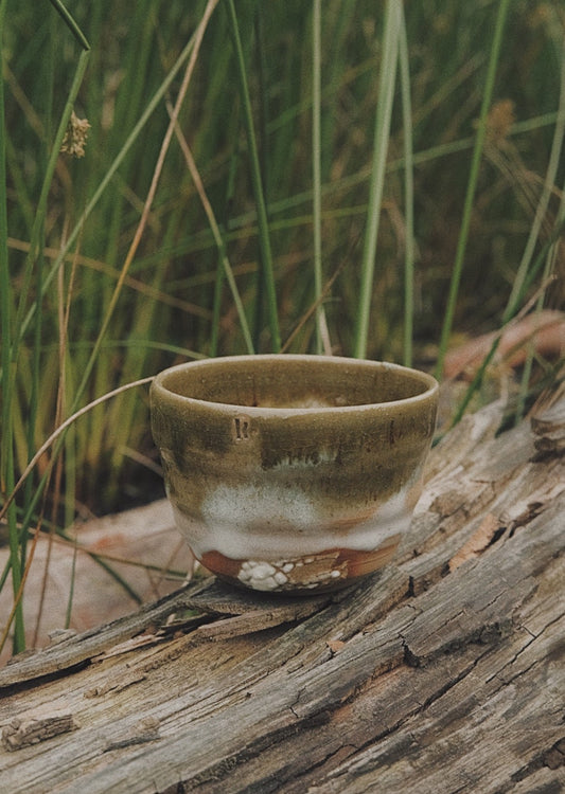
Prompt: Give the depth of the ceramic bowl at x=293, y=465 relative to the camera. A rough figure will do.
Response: approximately 414 millimetres

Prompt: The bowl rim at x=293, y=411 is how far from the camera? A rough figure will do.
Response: approximately 411 millimetres

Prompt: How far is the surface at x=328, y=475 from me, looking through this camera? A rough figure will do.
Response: approximately 417 millimetres

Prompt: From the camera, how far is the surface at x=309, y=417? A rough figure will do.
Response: approximately 410 millimetres

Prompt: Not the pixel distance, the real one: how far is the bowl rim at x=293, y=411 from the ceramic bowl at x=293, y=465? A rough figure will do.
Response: approximately 19 millimetres

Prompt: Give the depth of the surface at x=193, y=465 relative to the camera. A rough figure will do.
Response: approximately 428 millimetres

